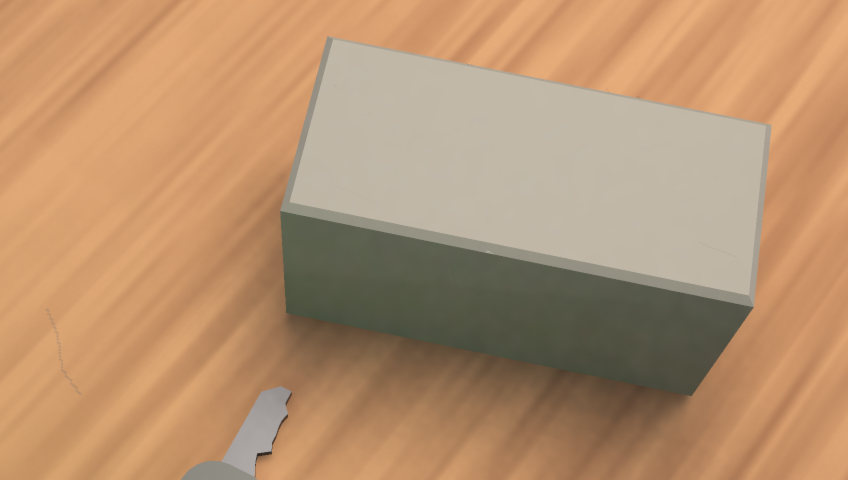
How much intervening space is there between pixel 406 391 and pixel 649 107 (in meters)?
0.081

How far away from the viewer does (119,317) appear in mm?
310

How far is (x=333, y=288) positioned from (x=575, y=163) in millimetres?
58

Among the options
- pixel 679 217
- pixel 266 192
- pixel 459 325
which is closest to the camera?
pixel 679 217

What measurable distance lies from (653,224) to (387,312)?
0.063m

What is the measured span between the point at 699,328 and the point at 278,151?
11.0 cm

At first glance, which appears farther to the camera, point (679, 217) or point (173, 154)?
point (173, 154)

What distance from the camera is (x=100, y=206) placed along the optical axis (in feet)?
1.055

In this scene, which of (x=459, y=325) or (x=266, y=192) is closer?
(x=459, y=325)

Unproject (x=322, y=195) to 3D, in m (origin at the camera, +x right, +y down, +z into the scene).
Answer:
(-0.019, -0.008, 0.267)

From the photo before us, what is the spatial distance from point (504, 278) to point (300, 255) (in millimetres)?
41

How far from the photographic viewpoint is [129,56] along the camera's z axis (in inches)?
13.36

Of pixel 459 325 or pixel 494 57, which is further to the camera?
pixel 494 57

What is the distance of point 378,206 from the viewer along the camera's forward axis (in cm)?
26.7

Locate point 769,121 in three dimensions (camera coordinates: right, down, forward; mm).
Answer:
(84, -29, 343)

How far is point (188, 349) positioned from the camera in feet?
1.011

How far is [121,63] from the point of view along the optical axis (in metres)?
0.338

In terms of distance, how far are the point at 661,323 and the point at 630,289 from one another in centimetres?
1.5

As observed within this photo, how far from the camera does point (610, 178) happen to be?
273 millimetres

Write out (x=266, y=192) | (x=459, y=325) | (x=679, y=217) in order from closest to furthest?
(x=679, y=217) → (x=459, y=325) → (x=266, y=192)

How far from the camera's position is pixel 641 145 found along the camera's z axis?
277 mm

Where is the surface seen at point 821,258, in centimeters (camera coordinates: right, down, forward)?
(9.2, 0.4, 32.8)

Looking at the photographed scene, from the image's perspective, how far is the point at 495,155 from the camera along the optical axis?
27.4 centimetres
